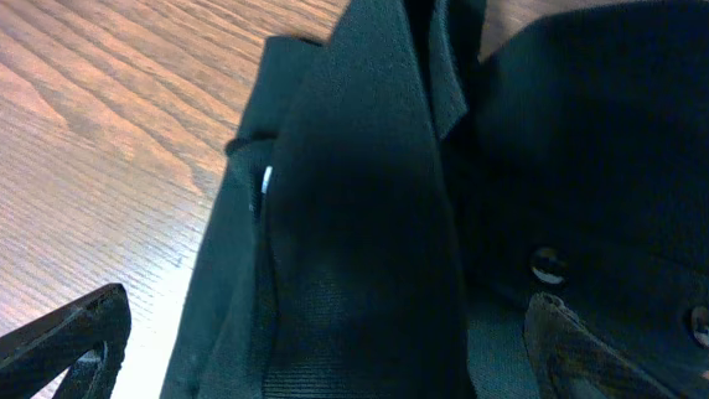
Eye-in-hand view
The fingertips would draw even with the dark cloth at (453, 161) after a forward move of 8.7 cm.
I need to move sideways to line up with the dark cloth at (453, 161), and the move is 5.3 cm right.
